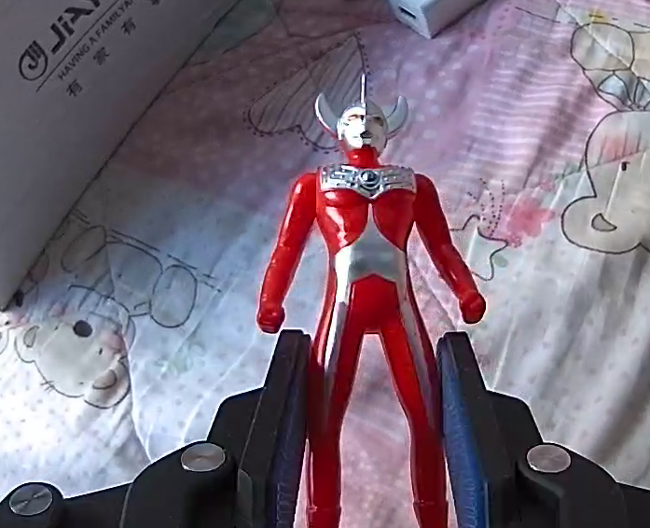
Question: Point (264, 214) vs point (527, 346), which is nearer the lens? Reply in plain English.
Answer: Point (527, 346) is nearer.

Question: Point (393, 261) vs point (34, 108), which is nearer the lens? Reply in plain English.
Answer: Point (393, 261) is nearer.

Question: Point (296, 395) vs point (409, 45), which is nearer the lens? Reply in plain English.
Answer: Point (296, 395) is nearer.

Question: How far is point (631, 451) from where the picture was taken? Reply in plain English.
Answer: Looks like 15.9 cm.

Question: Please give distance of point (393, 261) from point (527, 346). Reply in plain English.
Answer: ~8.8 cm

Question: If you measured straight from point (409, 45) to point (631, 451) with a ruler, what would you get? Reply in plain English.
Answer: The distance is about 20.2 cm.

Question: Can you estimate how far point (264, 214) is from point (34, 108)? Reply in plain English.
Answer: ~12.2 cm

